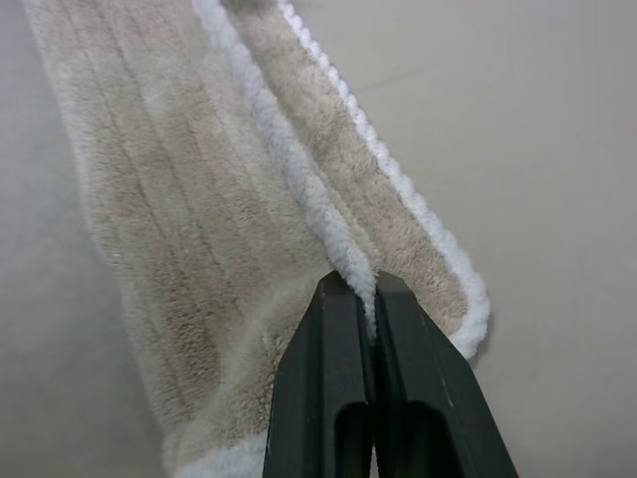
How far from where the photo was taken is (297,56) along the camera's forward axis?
0.464ft

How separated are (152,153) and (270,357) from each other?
0.254ft

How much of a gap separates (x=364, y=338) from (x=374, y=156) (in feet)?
0.229

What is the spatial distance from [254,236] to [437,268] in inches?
2.04

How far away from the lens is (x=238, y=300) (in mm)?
105

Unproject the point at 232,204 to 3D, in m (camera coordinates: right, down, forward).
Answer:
(-0.024, -0.010, 0.117)

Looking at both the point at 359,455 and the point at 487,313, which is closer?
the point at 359,455

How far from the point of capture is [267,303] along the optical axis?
102 mm

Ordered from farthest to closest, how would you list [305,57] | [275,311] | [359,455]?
[305,57] → [275,311] → [359,455]

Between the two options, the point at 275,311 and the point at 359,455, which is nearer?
the point at 359,455

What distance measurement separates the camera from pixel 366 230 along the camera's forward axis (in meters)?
0.111

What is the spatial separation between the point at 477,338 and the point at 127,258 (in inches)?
3.88

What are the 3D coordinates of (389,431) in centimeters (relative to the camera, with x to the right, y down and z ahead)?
(1.2, 3.1, 6.2)

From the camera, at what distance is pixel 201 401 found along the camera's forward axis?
0.093 metres

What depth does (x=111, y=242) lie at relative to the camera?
0.378ft

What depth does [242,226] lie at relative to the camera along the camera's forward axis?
114 millimetres

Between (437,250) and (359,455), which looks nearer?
(359,455)

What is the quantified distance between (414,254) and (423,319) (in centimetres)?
3.9

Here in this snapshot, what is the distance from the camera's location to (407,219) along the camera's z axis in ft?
0.370

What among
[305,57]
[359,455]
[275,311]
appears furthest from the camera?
[305,57]

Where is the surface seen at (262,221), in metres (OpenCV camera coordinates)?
(-0.015, -0.005, 0.113)

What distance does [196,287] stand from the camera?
4.25 inches

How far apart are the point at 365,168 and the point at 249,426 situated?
0.078 meters
